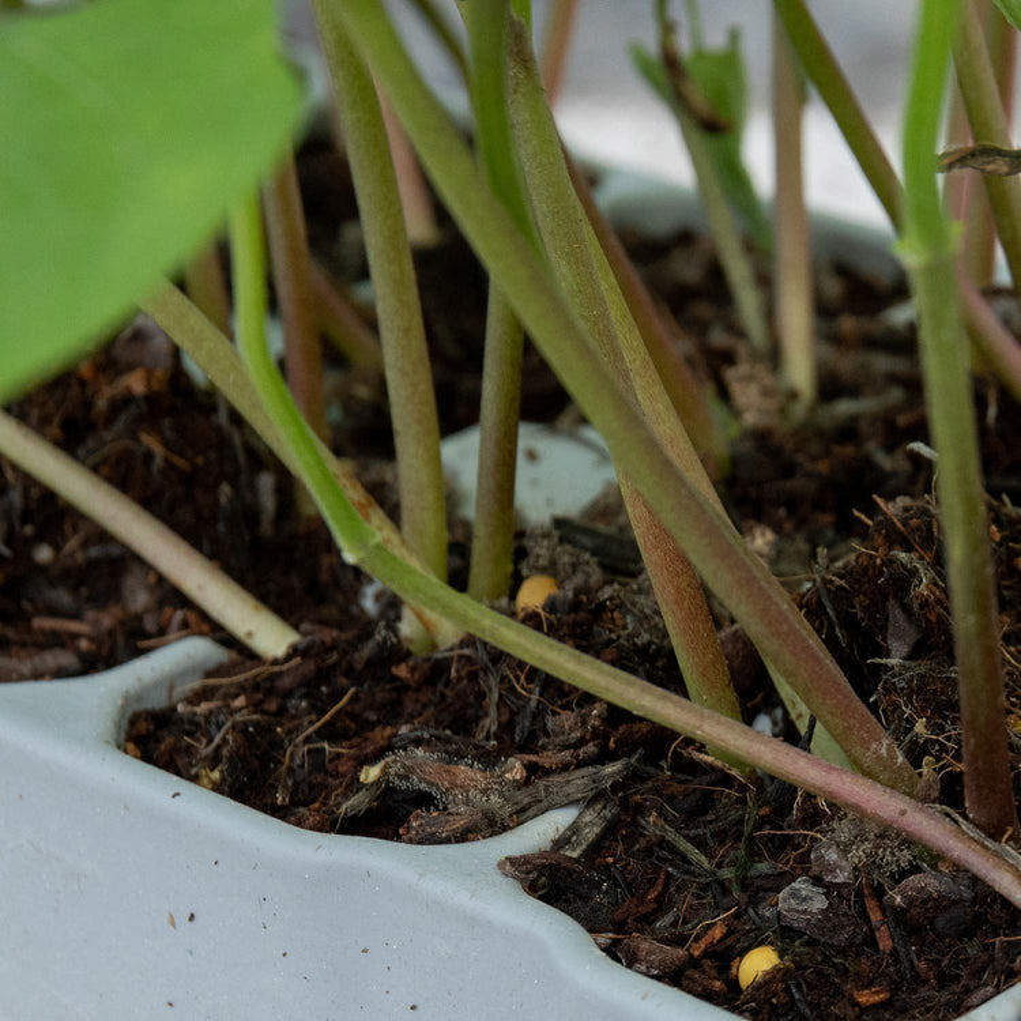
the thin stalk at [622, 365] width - 0.003 meters
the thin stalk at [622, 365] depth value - 0.184 meters
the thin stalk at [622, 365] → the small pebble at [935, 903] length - 0.053 meters
